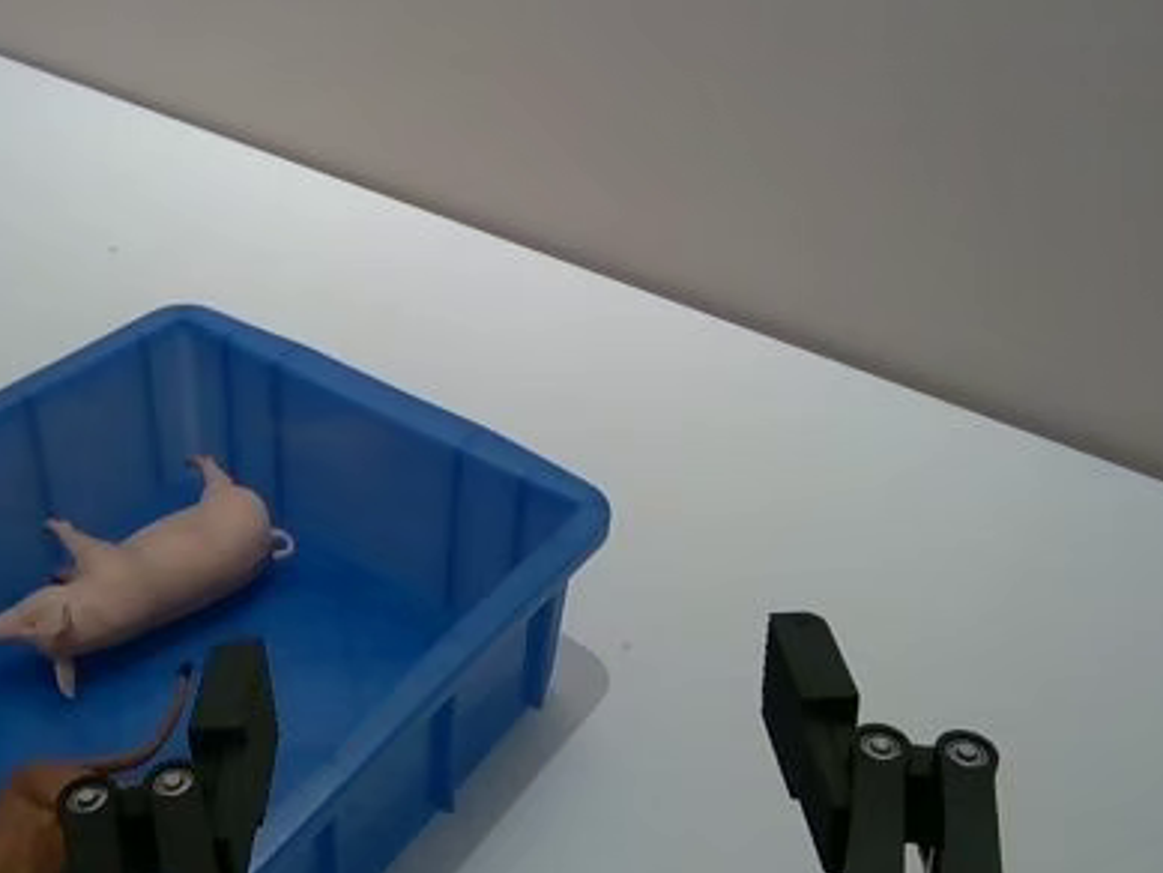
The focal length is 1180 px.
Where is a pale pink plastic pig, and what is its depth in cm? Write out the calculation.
Location: (213, 545)
Edge pixels: (10, 641), (246, 488)
Size in the image = √((246 - 10)² + (641 - 488)²) = 281 px
Physical size ≈ 8.5 cm
Distance = focal length · physical size / size in the image = 1180 · 8.5 / 281 = 35.7 cm
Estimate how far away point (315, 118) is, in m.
0.67
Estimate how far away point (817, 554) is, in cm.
43.1
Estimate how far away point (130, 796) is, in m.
0.15
